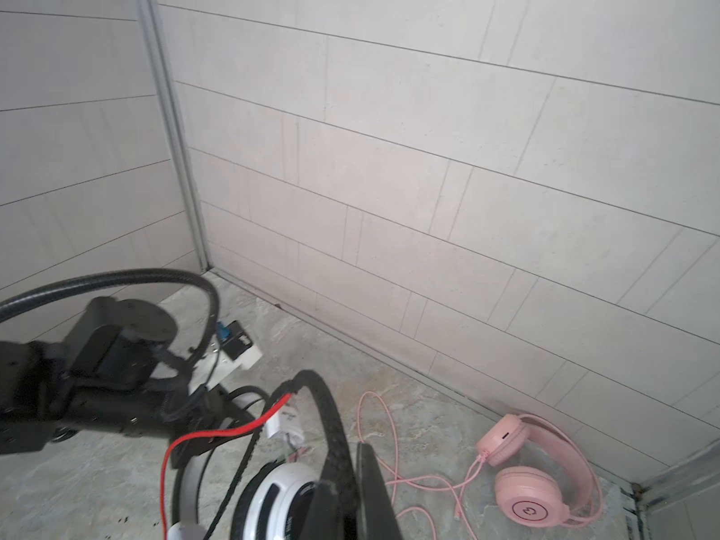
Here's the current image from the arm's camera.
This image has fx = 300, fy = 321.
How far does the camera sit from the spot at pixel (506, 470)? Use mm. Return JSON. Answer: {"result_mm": 512}
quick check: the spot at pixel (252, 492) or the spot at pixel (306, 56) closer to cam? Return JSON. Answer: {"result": "spot at pixel (252, 492)"}
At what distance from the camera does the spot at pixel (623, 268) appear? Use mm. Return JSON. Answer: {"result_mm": 458}
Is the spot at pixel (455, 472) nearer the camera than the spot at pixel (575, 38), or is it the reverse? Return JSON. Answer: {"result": "spot at pixel (575, 38)"}
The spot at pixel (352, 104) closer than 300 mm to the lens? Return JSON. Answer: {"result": false}
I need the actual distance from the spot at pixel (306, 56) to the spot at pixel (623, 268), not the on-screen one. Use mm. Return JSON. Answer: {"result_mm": 589}
